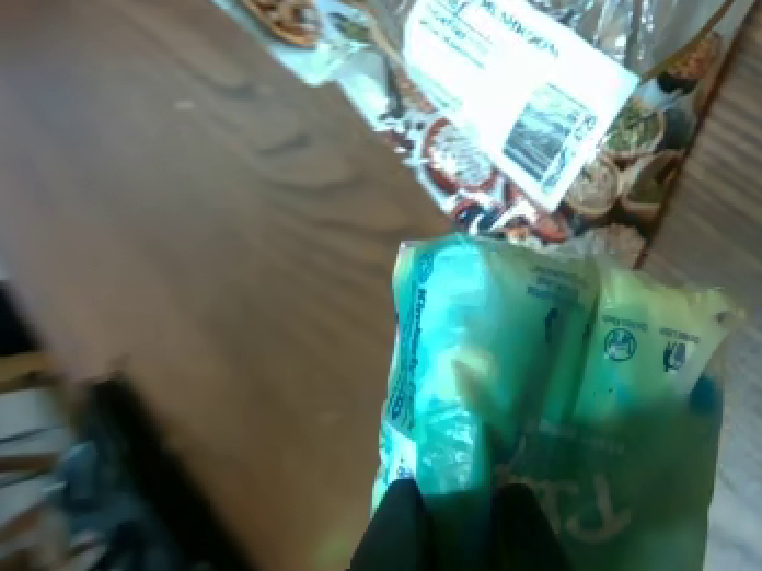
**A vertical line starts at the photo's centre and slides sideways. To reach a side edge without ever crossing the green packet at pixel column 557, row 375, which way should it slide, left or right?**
left

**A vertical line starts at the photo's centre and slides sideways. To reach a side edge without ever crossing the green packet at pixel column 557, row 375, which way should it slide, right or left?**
left

